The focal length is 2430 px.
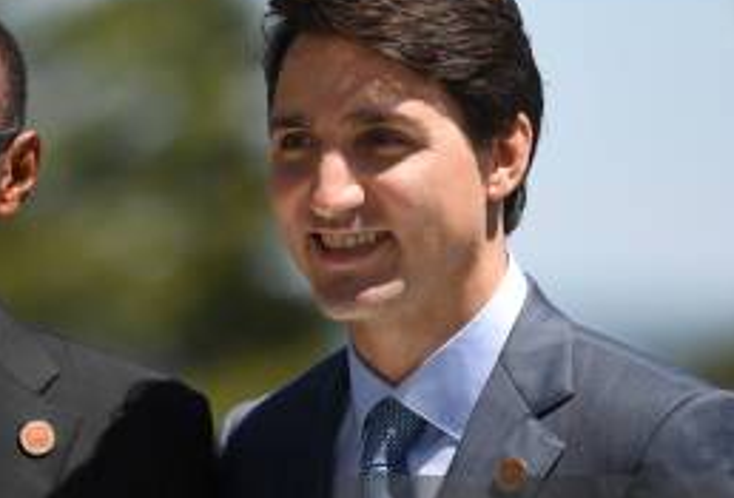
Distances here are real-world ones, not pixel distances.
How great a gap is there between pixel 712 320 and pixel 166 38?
8682mm

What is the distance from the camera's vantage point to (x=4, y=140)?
10.6 ft

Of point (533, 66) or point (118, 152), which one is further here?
point (118, 152)

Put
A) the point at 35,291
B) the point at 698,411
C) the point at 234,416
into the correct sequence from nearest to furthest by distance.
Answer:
the point at 698,411 → the point at 234,416 → the point at 35,291

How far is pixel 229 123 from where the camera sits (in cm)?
3398

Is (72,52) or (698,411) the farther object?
(72,52)

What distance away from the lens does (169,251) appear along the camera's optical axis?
31960 mm

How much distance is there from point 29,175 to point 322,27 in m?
0.50

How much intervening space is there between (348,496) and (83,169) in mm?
29624

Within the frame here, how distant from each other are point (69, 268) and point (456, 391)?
90.5ft

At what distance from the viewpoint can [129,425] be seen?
3.29 meters

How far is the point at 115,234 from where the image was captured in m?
31.7

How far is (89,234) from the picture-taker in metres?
31.4

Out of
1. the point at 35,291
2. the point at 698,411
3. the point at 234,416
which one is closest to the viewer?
the point at 698,411

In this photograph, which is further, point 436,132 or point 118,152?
point 118,152

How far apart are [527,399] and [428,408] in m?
0.13

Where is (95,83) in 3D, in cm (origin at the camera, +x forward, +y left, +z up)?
(3286, 368, 224)

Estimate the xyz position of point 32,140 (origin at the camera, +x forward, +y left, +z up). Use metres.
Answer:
(3.33, 0.46, 0.15)

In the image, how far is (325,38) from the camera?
3.12m

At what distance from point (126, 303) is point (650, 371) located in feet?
92.6

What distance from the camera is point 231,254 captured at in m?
33.4

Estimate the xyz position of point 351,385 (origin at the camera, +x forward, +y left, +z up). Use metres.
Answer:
(3.26, 0.02, -0.18)

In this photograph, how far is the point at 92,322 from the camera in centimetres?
3094
